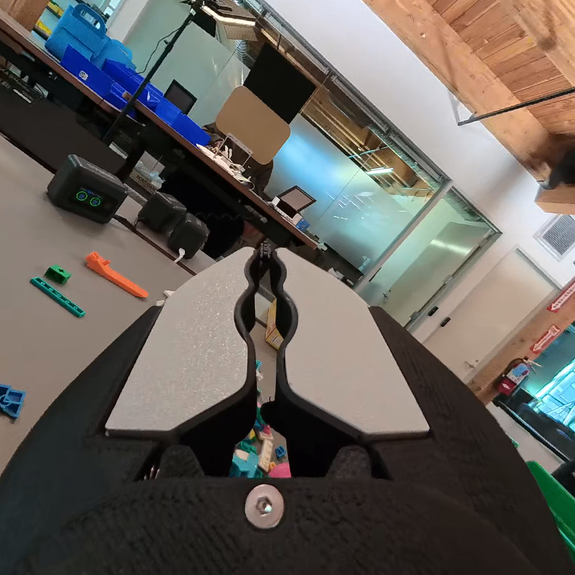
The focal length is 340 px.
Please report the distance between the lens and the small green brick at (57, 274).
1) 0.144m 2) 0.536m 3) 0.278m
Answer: 3)
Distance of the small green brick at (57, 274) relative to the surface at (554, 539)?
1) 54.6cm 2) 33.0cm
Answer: 2)
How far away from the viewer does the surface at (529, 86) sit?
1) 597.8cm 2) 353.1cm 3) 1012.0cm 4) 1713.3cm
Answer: 2)
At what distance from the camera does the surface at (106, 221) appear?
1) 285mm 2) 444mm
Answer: 2)
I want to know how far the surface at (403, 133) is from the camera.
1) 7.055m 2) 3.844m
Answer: 2)
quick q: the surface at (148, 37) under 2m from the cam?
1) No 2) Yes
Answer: 1)
